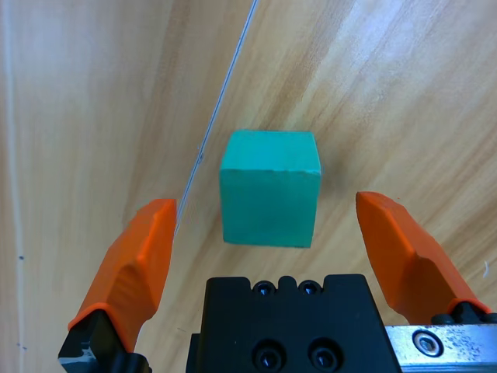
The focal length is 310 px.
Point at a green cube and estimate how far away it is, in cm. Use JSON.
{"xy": [269, 172], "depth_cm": 11.9}
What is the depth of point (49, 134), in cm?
16.5
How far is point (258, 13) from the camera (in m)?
0.125
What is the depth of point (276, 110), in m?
0.147
